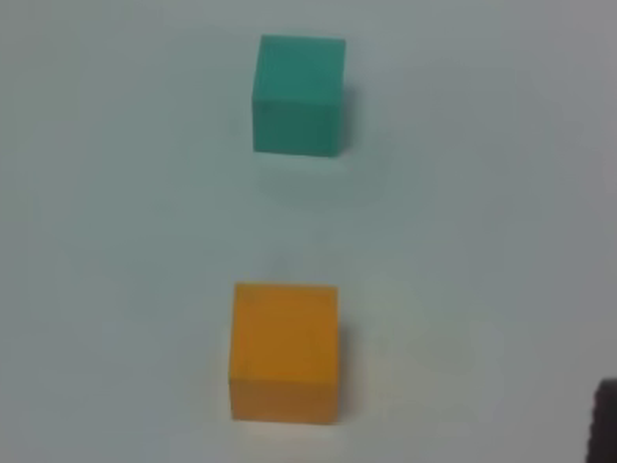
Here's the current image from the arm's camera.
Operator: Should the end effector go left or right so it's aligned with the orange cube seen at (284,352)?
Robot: right
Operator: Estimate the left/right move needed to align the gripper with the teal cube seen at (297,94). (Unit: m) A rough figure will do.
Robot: 0.05 meters right
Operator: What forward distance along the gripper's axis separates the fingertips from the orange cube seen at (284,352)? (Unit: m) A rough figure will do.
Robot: 0.20 meters
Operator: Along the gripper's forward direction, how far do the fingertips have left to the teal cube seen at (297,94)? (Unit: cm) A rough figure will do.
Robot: 31 centimeters
